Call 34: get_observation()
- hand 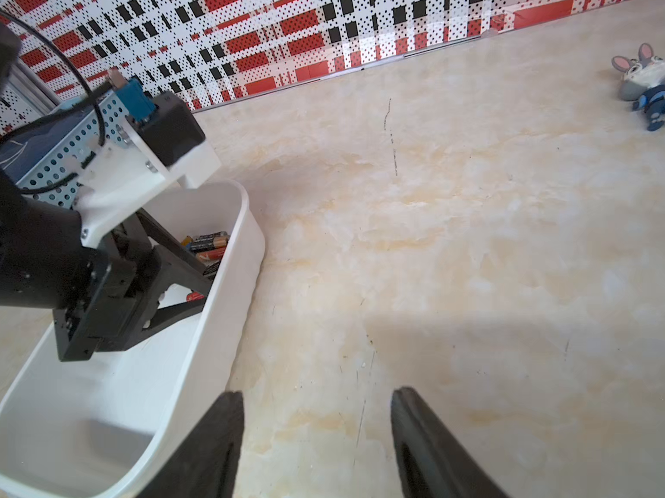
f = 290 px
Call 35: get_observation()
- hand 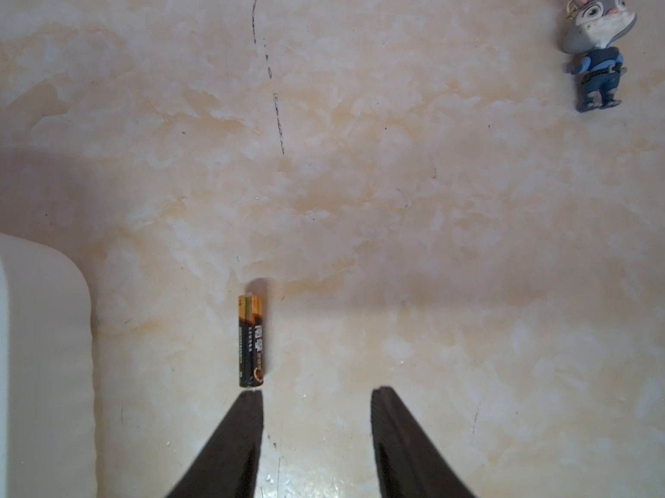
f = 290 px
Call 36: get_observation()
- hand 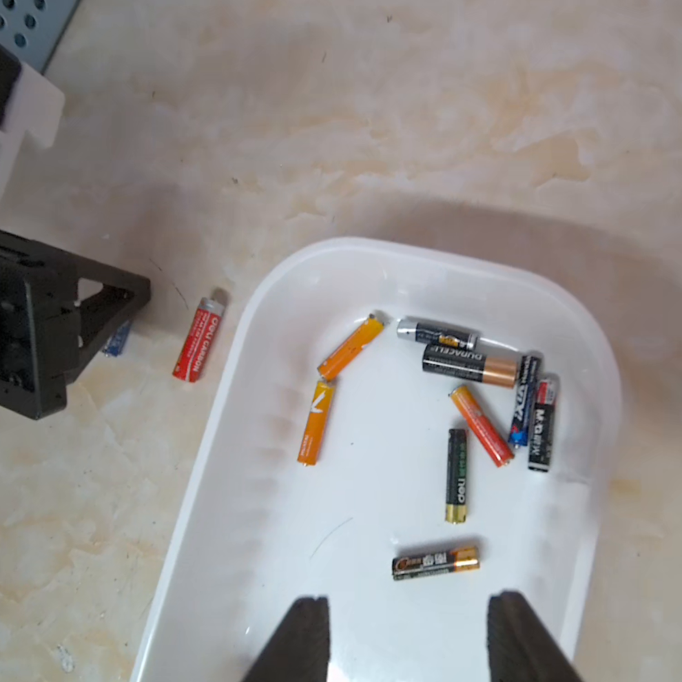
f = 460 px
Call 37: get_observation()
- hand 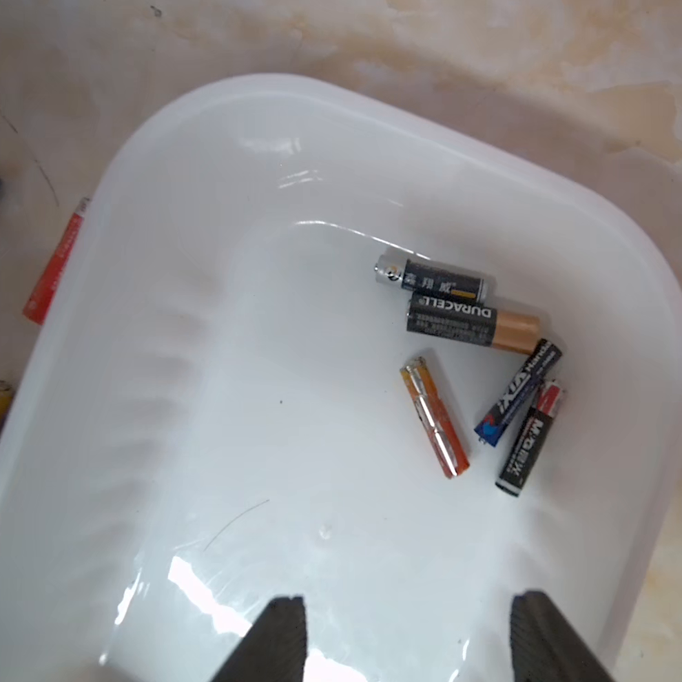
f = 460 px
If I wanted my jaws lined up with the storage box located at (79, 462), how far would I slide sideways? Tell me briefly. 9.7 cm to the left, more or less.
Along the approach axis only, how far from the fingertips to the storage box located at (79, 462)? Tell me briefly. 4.7 cm or so.
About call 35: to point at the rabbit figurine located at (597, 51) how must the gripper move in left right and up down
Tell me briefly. Roughly 18.6 cm to the right and 11.1 cm up.
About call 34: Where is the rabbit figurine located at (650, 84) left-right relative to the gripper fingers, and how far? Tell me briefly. 29.1 cm to the right or so.
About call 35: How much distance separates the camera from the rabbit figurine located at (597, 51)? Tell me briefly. I'd estimate 19.1 cm.
